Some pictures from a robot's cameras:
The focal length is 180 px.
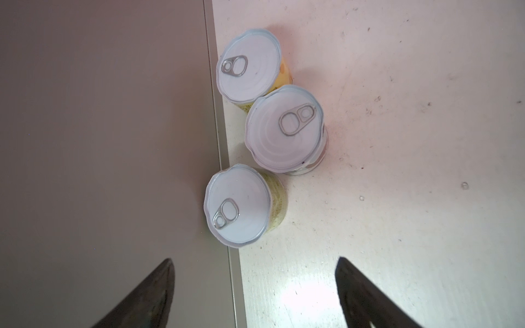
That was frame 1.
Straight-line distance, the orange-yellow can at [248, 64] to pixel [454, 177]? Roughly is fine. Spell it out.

twenty-one centimetres

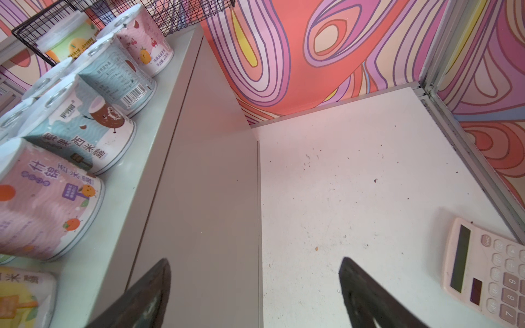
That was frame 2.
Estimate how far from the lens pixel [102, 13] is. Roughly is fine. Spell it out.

forty-four centimetres

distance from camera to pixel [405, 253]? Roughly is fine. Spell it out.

thirty-four centimetres

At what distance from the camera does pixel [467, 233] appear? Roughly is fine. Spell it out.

thirty centimetres

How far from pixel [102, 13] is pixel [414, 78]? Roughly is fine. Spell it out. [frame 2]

eighty-five centimetres

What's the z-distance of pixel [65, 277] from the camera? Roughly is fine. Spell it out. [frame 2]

fourteen centimetres

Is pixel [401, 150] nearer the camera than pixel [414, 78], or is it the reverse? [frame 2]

pixel [401, 150]

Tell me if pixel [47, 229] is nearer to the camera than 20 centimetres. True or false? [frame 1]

true

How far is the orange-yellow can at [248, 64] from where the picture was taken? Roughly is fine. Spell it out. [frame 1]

nineteen centimetres

